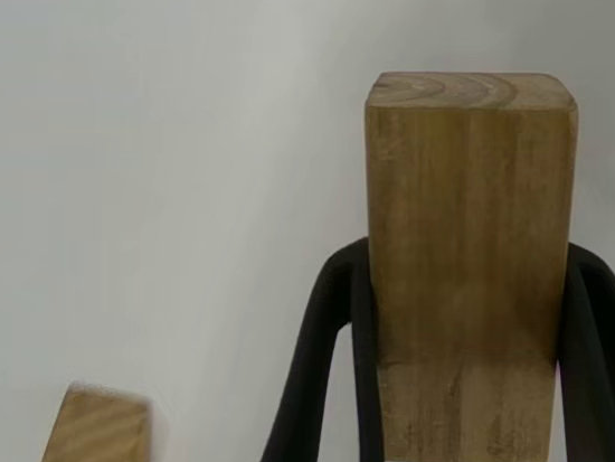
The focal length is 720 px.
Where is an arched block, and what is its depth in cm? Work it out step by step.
Location: (470, 264)
Edge pixels: (371, 270), (565, 270)
Apparent span = 565 − 371 = 194 px
True span ≈ 2.9 cm
Depth = focal length × true span ÷ apparent span = 720 × 2.9 ÷ 194 = 10.8 cm
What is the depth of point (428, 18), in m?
0.164
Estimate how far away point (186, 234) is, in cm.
19.1
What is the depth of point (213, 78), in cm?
17.3
